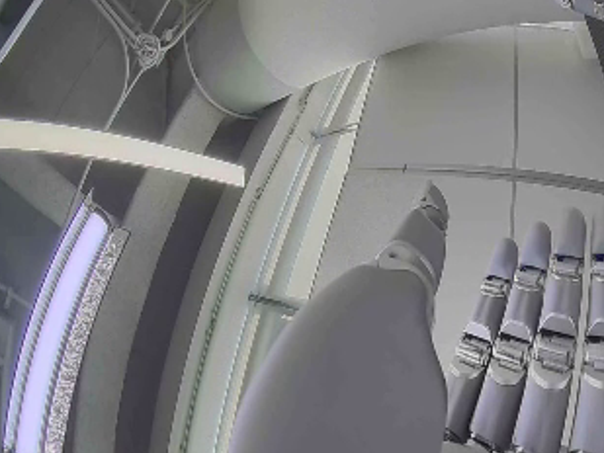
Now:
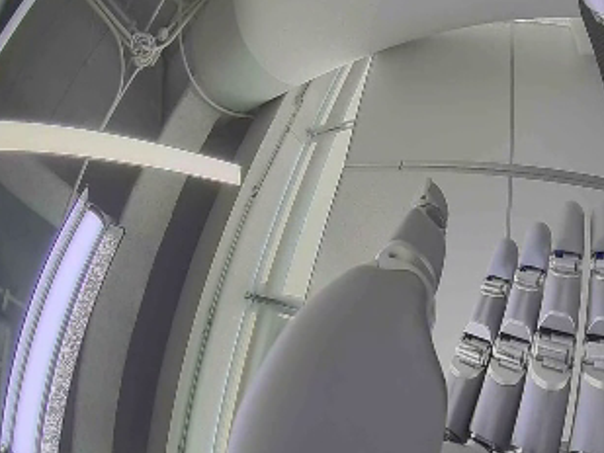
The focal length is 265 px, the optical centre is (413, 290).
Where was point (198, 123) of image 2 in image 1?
[202, 125]
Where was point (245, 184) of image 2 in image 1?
[249, 186]
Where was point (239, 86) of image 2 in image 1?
[243, 88]
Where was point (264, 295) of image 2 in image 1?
[268, 297]
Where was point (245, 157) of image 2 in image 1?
[249, 159]
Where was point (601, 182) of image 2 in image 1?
[601, 186]
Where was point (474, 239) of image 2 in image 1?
[477, 243]
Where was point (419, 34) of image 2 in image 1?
[423, 37]
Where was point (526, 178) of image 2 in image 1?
[526, 182]
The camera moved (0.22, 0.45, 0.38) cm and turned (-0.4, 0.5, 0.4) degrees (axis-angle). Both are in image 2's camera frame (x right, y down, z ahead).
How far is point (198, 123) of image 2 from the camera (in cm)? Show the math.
Match in image 1: (202, 125)
Lens distortion: too large to triangulate
Depth by eye ~ 153.1 cm
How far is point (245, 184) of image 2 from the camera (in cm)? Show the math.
Match in image 1: (249, 186)
Lens distortion: too large to triangulate
Depth by eye ~ 156.2 cm
